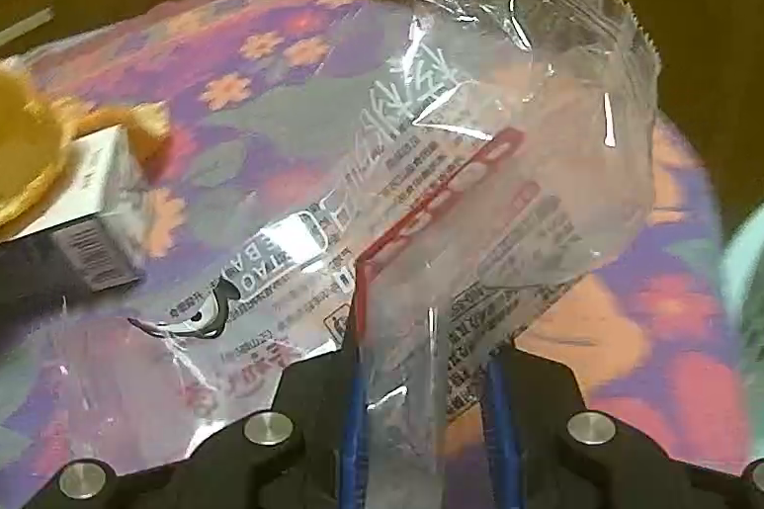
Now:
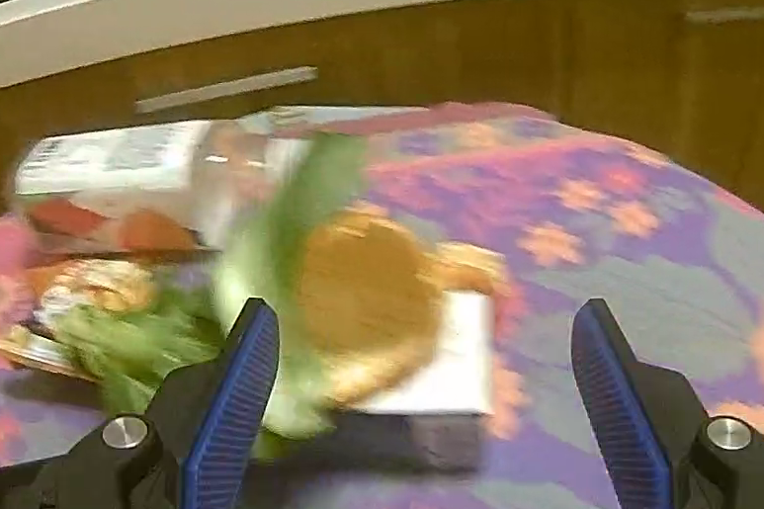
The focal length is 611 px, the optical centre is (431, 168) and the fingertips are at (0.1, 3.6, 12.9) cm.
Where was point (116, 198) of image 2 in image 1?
out of view
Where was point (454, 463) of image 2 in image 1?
[110, 281]
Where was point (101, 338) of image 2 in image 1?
out of view
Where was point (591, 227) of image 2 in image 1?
[264, 68]
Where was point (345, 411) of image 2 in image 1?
[0, 245]
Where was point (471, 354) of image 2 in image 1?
[99, 172]
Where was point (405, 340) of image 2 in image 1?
[41, 173]
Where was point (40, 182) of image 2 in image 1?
out of view
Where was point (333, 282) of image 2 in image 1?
out of view
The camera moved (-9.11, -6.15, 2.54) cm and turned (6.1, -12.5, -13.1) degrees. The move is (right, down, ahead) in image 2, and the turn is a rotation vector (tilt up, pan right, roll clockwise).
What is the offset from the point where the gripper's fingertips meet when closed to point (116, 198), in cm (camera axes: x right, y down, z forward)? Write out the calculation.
Same point in image 1: out of view, so can't triangulate
Estimated depth: about 28.5 cm
Right of the camera: about -16.2 cm
Down from the camera: about 1.5 cm
From the fingertips = (right, down, depth) - fingertips = (-16.2, 1.5, 28.5) - (0.1, 3.6, 12.9) = (-16.3, -2.1, 15.6) cm
Would closing now pinch that exact spot? no
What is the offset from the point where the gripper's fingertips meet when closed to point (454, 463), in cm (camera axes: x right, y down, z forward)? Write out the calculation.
Same point in image 1: (110, 281)
Lens distortion: too large to triangulate
Estimated depth: about 19.7 cm
Right of the camera: about 0.8 cm
Down from the camera: about 10.4 cm
From the fingertips = (right, down, depth) - fingertips = (0.8, 10.4, 19.7) - (0.1, 3.6, 12.9) = (0.7, 6.8, 6.8) cm
Would closing now pinch that exact spot? no
